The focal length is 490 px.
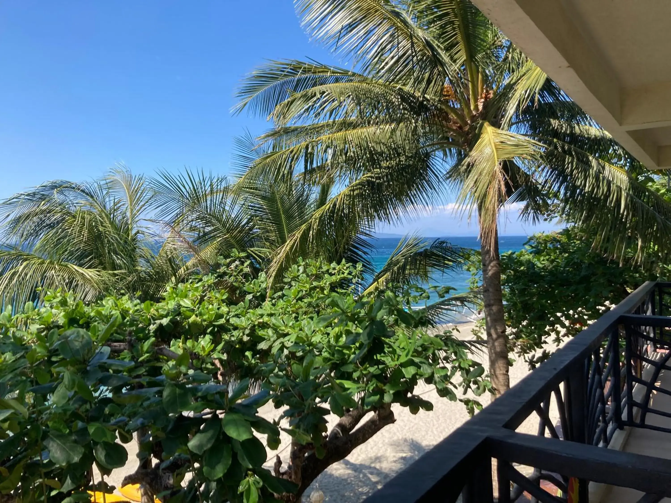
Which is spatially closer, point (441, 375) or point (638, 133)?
point (441, 375)

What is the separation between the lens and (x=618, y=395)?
108 inches

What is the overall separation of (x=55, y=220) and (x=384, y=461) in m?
9.26

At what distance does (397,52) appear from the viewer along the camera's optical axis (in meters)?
6.00

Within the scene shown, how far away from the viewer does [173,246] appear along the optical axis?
10047 millimetres

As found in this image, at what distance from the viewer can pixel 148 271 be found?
359 inches

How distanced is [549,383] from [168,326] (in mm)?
2839

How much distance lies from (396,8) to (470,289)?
4.75 meters

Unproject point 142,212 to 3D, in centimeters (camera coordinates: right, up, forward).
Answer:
(-432, 86, 1105)

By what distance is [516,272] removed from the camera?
27.2 feet

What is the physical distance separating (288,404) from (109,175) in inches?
456

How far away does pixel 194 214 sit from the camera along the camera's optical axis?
9.14 metres

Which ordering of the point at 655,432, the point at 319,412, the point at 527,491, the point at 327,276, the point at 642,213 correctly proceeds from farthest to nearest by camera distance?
the point at 642,213
the point at 327,276
the point at 655,432
the point at 319,412
the point at 527,491

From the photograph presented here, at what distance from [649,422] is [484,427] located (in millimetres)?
3051

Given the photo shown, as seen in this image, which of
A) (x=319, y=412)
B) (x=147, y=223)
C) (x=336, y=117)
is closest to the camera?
(x=319, y=412)

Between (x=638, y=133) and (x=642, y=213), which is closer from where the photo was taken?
(x=638, y=133)

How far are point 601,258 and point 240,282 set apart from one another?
17.7 feet

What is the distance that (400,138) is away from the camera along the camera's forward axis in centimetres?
690

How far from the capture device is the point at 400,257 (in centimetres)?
810

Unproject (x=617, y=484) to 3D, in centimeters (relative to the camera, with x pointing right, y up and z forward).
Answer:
(53, -44, 92)

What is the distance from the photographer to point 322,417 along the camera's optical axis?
213 cm

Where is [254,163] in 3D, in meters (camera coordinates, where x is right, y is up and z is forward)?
(-1.19, 1.29, 7.28)

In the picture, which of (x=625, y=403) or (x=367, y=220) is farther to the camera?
(x=367, y=220)
